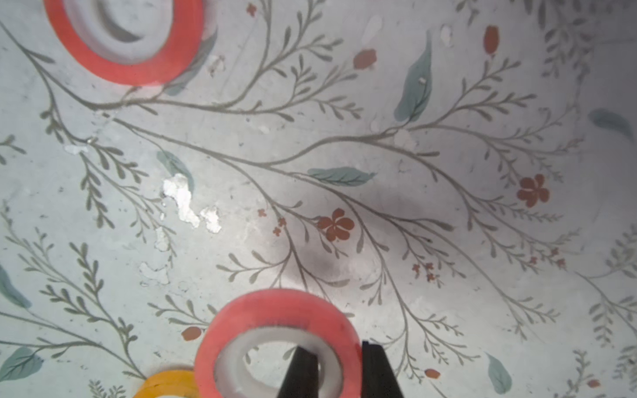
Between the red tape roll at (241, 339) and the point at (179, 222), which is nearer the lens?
red tape roll at (241, 339)
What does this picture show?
It shows dark gripper tips at a red, tape-like ring above a floral-patterned surface, with another red ring and part of something yellow also in view.
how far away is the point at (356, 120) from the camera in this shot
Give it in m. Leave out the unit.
0.124
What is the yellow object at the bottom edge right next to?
A red ring with a pale inner core.
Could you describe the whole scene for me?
A pale surface printed with leafy branches and small reddish flowers fills the view, with a few worn white patches on the left. Two red rings with pale inner cores, which look like rolls of tape, lie at the top left and bottom centre, and part of a yellow object shows at the bottom edge. Dark gripper tips reach in from the bottom, by the lower ring.
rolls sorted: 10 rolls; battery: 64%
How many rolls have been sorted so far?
10 rolls have been sorted so far.
